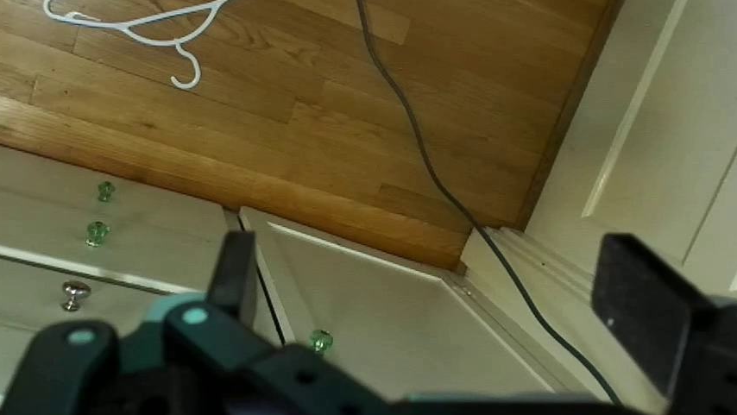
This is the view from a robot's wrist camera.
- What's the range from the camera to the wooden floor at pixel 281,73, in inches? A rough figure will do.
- 50 inches
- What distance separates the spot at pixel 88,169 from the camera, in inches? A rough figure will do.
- 47 inches
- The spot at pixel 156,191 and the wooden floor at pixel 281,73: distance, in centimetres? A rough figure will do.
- 35 centimetres
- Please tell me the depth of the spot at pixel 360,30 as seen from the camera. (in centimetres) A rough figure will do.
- 128 centimetres
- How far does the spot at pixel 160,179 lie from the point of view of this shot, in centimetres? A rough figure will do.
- 125 centimetres
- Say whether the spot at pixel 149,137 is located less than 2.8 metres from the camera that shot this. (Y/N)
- Y
